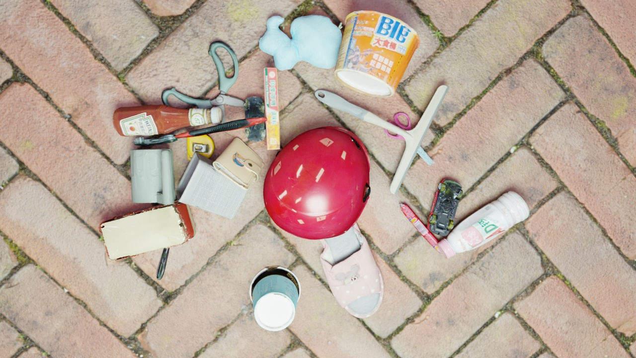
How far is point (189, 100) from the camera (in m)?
0.912
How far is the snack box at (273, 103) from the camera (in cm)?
90.6
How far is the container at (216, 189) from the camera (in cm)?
90.2
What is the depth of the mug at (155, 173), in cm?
89.0
